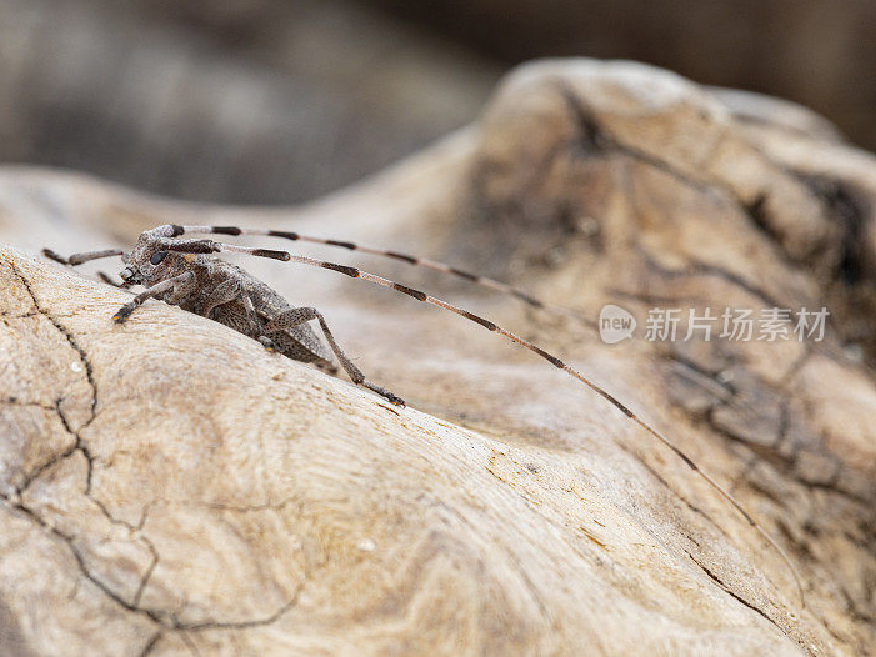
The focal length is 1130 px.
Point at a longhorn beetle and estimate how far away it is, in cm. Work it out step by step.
Pixel: (286, 325)
Endpoints: (43, 250), (799, 575)
Size in the image = sqrt((799 - 43)^2 + (575 - 250)^2) = 823 px
Actual size ≈ 5.4 cm
Depth = focal length * actual size / size in the image = 1130 * 5.4 / 823 = 7.4 cm
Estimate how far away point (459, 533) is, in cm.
5.7
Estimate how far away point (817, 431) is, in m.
0.09
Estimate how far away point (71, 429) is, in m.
0.06
